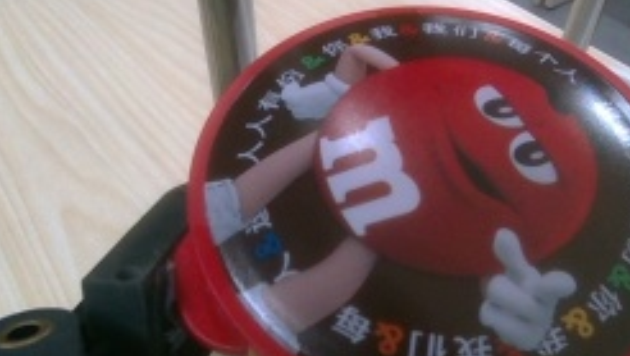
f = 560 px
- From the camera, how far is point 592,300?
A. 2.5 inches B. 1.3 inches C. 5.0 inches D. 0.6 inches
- A. 2.5 inches
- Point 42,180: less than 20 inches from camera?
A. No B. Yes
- B. Yes
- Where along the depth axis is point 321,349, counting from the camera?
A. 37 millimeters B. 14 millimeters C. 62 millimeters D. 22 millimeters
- C. 62 millimeters
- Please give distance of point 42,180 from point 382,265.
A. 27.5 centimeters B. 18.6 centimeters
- A. 27.5 centimeters
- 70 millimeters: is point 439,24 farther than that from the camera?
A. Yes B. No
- A. Yes
